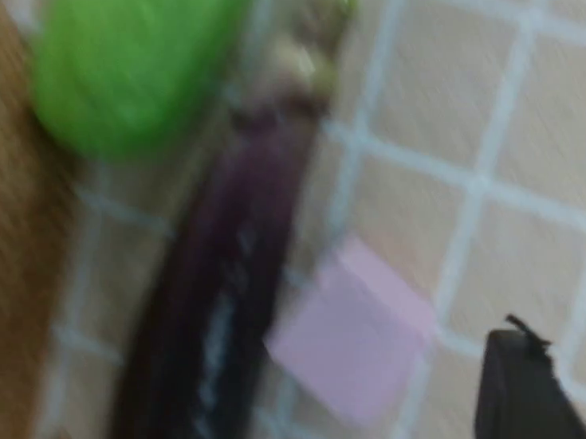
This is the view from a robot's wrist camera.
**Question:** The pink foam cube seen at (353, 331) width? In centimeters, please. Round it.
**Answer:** ~4 centimeters.

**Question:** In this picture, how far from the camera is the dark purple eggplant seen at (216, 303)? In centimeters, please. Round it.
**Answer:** ~20 centimeters.

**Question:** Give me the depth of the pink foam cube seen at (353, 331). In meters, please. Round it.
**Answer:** ~0.20 meters.

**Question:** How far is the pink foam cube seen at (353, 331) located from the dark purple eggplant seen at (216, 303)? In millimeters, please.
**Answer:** ~38 millimeters.

